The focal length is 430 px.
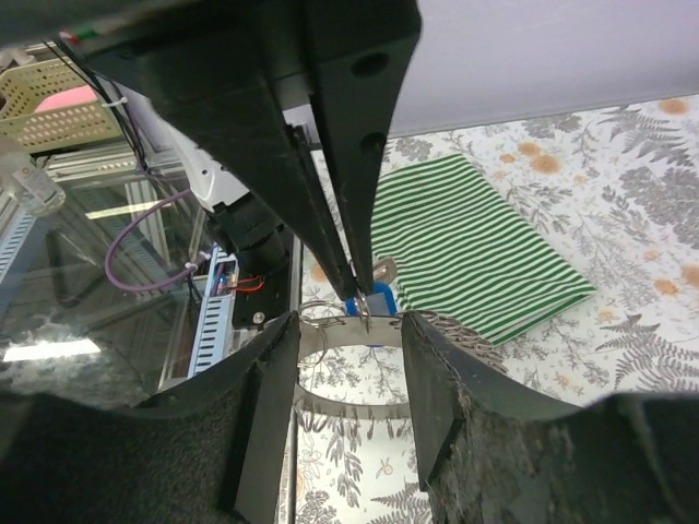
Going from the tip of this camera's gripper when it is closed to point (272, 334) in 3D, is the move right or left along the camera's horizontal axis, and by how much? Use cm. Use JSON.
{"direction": "left", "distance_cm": 2.1}

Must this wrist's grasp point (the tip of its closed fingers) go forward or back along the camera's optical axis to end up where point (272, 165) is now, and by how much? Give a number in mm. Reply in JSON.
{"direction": "back", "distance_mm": 39}

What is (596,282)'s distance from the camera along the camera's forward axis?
493mm

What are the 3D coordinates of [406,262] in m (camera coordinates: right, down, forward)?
(0.067, -0.005, 0.534)

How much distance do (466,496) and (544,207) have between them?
566 millimetres

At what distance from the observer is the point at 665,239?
1.687ft

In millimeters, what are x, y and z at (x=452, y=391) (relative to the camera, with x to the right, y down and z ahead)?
(19, 24, 81)

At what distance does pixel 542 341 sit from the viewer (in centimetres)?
46.2

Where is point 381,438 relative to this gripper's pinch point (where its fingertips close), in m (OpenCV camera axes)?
(0.029, 0.153, 0.276)

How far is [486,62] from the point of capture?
0.68 meters

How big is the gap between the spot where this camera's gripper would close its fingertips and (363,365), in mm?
339

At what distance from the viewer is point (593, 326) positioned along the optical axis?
0.46 metres

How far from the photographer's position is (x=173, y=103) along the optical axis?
7.8cm

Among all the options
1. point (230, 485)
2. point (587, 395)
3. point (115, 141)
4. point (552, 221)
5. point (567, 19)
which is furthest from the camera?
point (115, 141)

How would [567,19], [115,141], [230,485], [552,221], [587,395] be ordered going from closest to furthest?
[230,485] < [587,395] < [552,221] < [567,19] < [115,141]

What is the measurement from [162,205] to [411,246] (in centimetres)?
40.0

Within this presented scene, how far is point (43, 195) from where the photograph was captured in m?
0.69

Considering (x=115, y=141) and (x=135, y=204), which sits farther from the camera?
(x=115, y=141)

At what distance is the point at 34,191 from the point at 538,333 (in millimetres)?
771

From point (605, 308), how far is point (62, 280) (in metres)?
0.73

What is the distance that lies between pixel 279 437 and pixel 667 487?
0.09 m

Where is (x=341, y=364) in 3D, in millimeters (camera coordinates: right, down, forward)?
(-13, 109, 479)

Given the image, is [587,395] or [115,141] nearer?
[587,395]

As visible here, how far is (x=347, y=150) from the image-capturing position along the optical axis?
114 mm

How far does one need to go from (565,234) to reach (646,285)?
0.351 feet

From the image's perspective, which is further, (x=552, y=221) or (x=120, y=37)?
(x=552, y=221)

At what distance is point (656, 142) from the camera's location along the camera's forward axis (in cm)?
61.3
